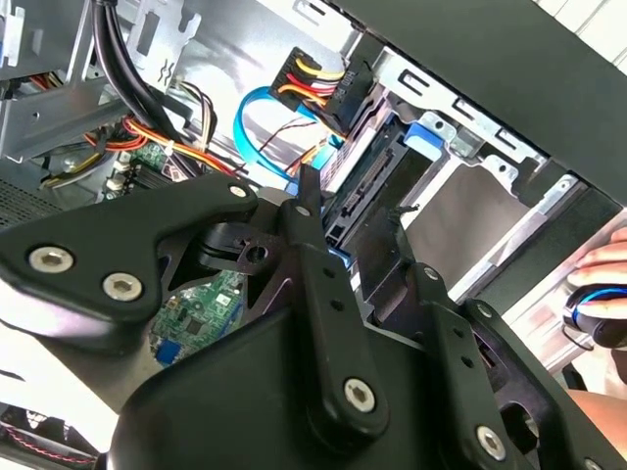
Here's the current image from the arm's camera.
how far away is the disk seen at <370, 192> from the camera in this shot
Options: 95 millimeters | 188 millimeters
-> 188 millimeters
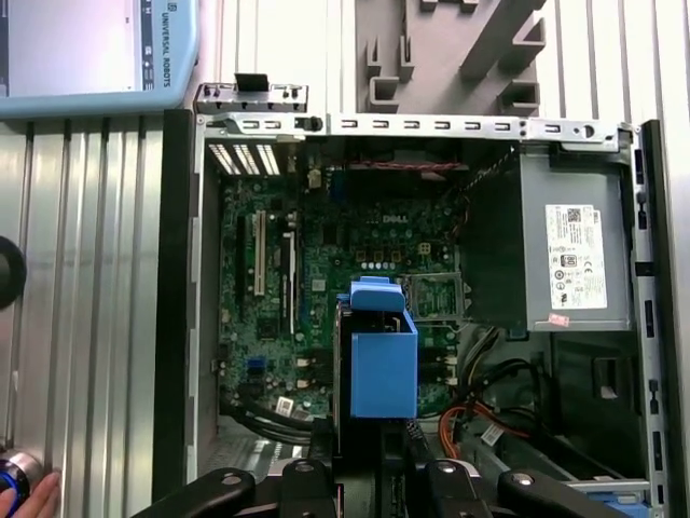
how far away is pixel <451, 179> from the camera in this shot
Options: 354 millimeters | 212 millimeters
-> 354 millimeters
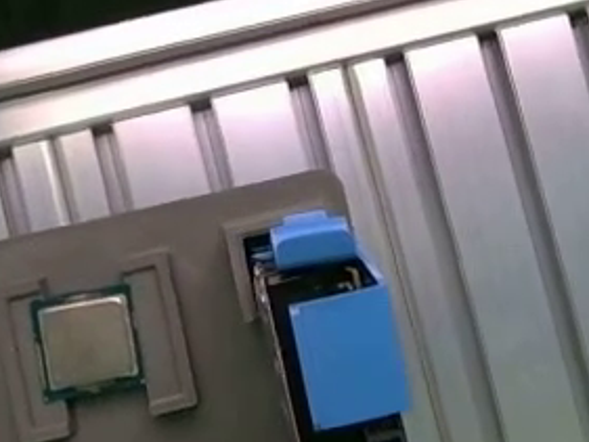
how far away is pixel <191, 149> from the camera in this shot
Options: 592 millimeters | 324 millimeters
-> 324 millimeters
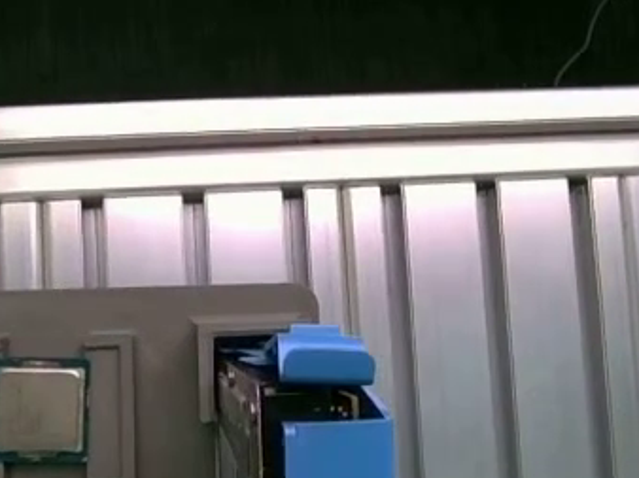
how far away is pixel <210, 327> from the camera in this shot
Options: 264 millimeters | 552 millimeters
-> 264 millimeters
